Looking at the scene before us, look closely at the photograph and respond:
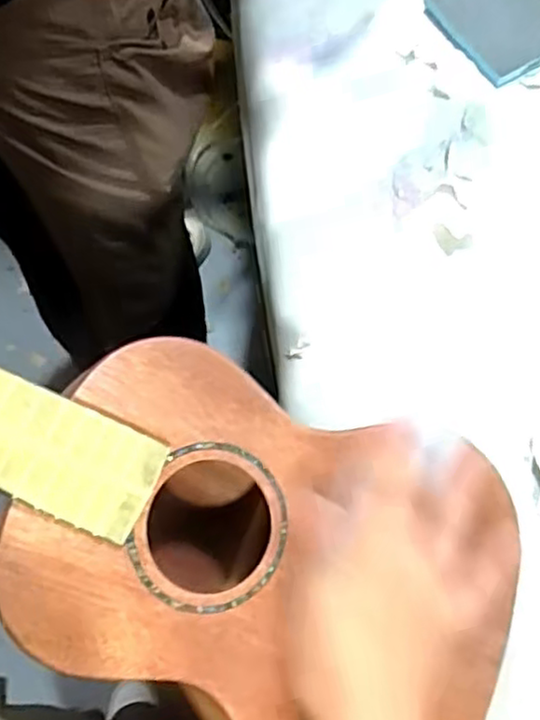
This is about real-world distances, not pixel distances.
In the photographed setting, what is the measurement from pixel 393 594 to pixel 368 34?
20.85 inches

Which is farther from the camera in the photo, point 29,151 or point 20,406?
point 29,151

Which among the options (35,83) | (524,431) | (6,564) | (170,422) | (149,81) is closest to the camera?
(6,564)

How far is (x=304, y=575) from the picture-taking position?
12.43 inches

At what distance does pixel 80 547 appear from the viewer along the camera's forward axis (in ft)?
0.950

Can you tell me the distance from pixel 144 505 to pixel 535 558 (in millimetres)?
282

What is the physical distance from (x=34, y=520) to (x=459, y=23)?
592 millimetres

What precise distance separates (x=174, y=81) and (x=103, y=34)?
11.4 cm

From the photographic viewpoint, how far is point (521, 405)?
492 mm

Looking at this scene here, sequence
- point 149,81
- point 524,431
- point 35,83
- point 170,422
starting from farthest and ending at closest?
1. point 149,81
2. point 35,83
3. point 524,431
4. point 170,422

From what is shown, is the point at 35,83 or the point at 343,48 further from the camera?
the point at 343,48

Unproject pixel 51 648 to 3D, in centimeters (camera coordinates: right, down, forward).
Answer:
(-8.6, 11.5, 27.8)

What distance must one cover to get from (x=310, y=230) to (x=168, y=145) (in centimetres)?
20.5

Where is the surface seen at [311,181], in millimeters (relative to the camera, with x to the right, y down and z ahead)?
(36, -146, 578)

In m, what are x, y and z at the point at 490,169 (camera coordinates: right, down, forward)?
(0.187, -0.161, 0.580)

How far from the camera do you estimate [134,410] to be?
1.019ft

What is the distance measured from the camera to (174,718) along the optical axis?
1056mm

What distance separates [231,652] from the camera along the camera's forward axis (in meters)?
0.306

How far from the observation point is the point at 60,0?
1.733 feet

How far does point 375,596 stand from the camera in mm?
314

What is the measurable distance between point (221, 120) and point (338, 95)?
3.141ft

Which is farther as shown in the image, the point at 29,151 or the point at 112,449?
the point at 29,151

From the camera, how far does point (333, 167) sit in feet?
1.905
